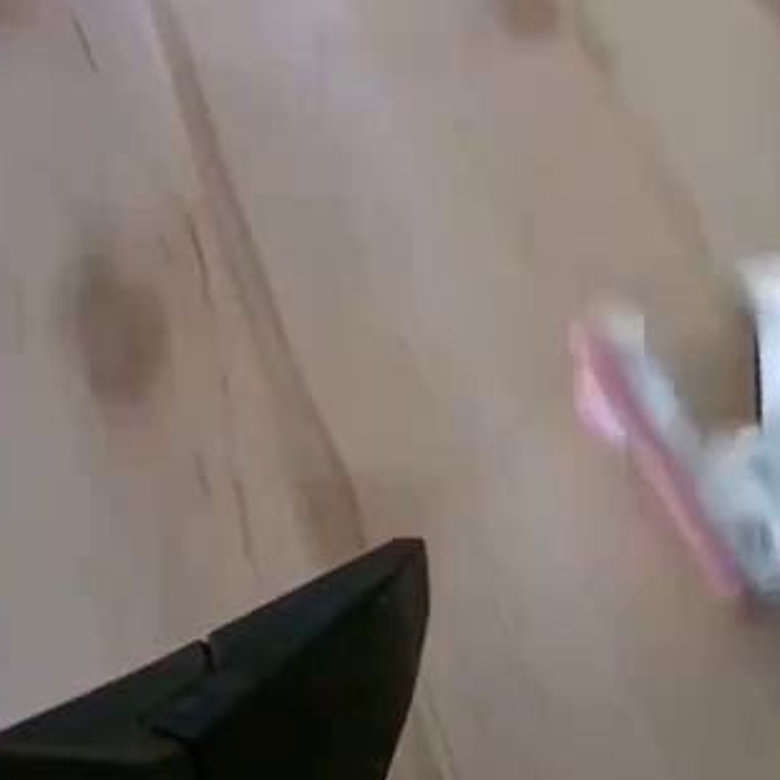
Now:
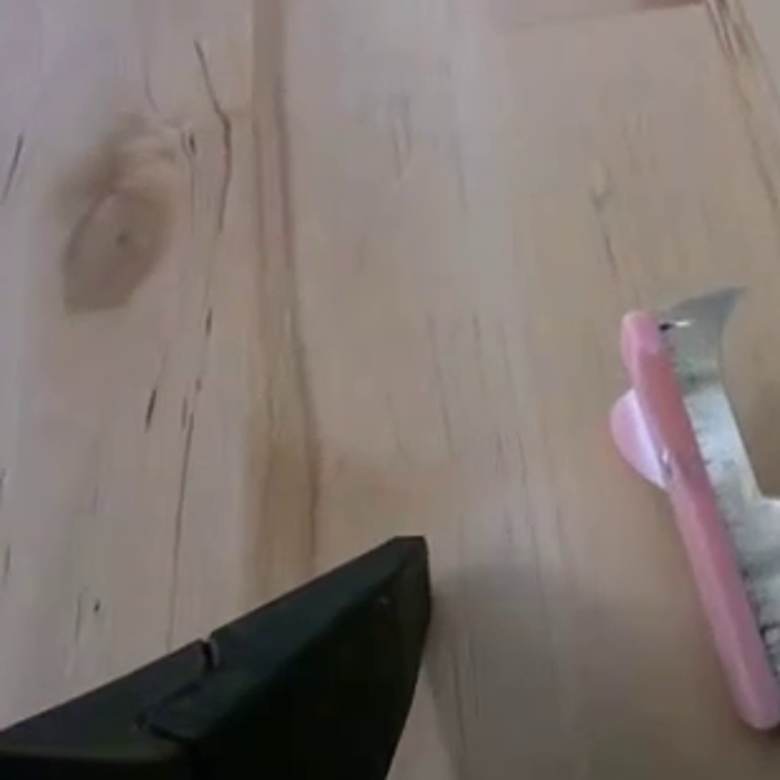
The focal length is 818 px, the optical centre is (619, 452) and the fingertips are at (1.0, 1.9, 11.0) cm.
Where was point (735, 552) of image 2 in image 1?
[688, 478]
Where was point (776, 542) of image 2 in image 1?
[717, 467]
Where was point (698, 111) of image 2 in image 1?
[581, 129]
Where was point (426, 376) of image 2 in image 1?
[416, 395]
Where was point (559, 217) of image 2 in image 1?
[488, 242]
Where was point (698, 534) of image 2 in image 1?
[657, 471]
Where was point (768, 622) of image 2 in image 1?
[723, 526]
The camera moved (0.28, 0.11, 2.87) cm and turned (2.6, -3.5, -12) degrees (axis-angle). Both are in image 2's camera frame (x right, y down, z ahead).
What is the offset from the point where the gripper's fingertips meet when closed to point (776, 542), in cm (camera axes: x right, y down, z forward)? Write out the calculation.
Match in image 1: (717, 467)
Lens distortion: small
Without the rotation = (717, 467) rotated by (-2.6, 3.5, 12) degrees = (759, 530)
Shift in x = 759 - 776 = -17 px
Pixels from centre = 759 - 619 = 140 px
Depth = (focal length * move right - pixels from centre * move ahead) / shift = (818 * 0.28 - 140 * 2.87) / (-17) = (229.04 - 401.8) / (-17) = -172.76 / (-17) = 10.2 cm
Right of the camera = (x - centre x) * depth / focal length = (776 - 619) * 10.2 / 818 = 2.0 cm
Down from the camera = (y - centre y) * depth / focal length = (542 - 452) * 10.2 / 818 = 1.1 cm
From the fingertips = (right, down, depth) - fingertips = (2.0, 1.1, 10.2) - (1.0, 1.9, 11.0) = (1.0, -0.8, -0.8) cm
Between the fingers? yes
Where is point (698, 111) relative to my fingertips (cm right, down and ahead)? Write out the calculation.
Match in image 1: (581, 129)
Lens distortion: small
Without the rotation = (581, 129) rotated by (-2.6, 3.5, 12) degrees = (694, 175)
Shift in y = 175 - 111 = 64 px
Pixels from centre = 175 - 452 = -277 px
Depth = (focal length * move down - pixels from centre * move ahead) / shift = (818 * 0.11 - (-277) * 2.87) / 64 = (89.98 - (-794.99)) / 64 = 884.97 / 64 = 13.8 cm
Right of the camera = (x - centre x) * depth / focal length = (698 - 619) * 13.8 / 818 = 1.3 cm
Down from the camera = (y - centre y) * depth / focal length = (111 - 452) * 13.8 / 818 = -5.8 cm
From the fingertips = (right, down, depth) - fingertips = (1.3, -5.8, 13.8) - (1.0, 1.9, 11.0) = (0.3, -7.7, 2.8) cm
Between the fingers? no
